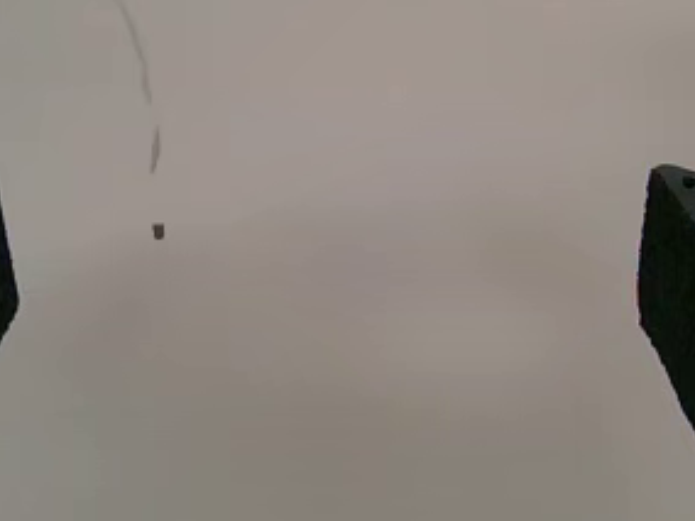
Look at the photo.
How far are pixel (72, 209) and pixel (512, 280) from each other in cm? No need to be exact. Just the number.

15

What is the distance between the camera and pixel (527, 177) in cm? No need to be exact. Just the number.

34

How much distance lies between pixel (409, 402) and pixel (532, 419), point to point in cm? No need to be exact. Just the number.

4

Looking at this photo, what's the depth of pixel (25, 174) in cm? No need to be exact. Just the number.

33

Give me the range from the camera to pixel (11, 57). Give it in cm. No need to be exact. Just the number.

36

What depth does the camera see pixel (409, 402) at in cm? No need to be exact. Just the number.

28

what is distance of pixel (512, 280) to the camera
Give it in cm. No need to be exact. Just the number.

31

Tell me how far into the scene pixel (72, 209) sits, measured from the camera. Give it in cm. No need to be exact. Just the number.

32

